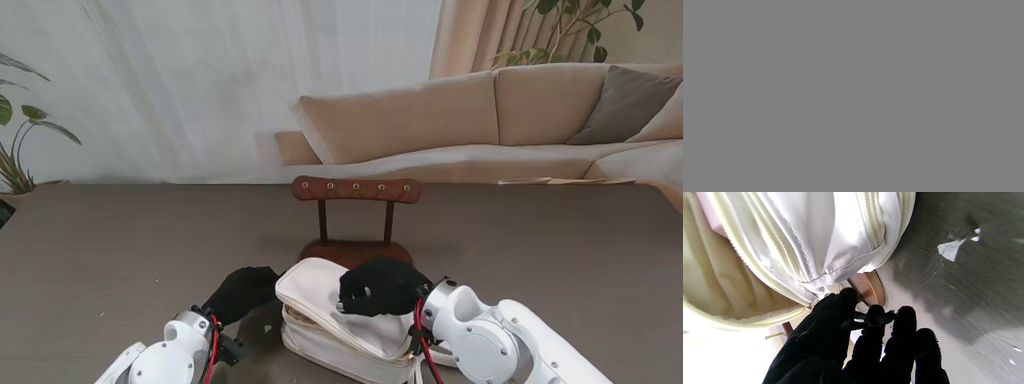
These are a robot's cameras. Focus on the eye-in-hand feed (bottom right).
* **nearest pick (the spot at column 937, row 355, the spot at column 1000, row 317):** The spot at column 1000, row 317.
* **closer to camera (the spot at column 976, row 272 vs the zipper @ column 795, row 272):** The spot at column 976, row 272.
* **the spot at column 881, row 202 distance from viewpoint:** 7 centimetres.
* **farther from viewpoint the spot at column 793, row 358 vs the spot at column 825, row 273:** The spot at column 825, row 273.
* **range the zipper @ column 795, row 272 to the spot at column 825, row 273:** 2 centimetres.
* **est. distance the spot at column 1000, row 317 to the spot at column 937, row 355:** 4 centimetres.
